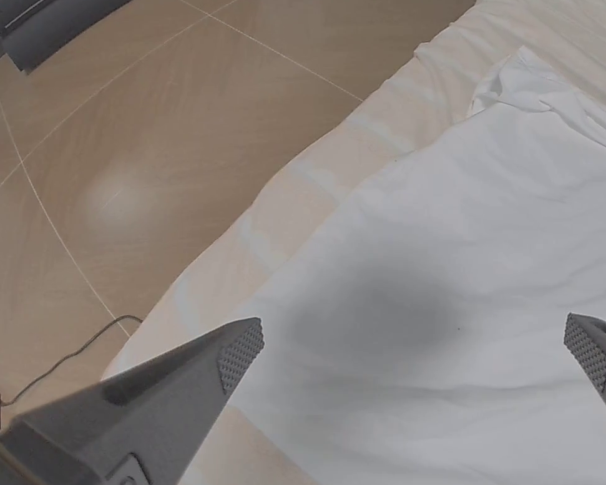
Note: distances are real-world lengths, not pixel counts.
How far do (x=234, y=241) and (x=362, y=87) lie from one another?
0.744 metres

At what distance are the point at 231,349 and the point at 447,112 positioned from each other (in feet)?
0.988

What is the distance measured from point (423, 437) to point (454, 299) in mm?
99

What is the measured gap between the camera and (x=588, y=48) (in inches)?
11.93

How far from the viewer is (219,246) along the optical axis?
0.929 feet

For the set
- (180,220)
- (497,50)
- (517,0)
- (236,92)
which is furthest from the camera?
(236,92)

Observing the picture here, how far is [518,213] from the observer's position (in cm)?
23.9

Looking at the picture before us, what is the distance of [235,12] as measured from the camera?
1.009 m

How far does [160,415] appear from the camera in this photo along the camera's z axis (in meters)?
0.069

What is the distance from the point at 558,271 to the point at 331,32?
103.2 cm

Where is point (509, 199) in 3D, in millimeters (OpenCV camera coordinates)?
(180, -32, 244)

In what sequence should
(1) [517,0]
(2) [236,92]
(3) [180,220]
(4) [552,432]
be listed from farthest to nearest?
1. (2) [236,92]
2. (3) [180,220]
3. (1) [517,0]
4. (4) [552,432]

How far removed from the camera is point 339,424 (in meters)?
0.207

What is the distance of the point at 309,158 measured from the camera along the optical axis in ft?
0.994

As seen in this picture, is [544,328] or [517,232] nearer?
[544,328]

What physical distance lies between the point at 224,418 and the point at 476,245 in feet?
0.736

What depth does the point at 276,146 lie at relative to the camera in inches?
31.55

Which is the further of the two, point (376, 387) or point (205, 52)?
point (205, 52)

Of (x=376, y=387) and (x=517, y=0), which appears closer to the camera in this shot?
(x=376, y=387)

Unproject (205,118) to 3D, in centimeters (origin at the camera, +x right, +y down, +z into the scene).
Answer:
(-27.8, -31.9, 85.4)

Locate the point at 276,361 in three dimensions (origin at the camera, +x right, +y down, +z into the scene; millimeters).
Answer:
(-20, 80, 225)

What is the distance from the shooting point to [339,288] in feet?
0.778

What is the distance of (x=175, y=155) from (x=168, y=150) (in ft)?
0.095
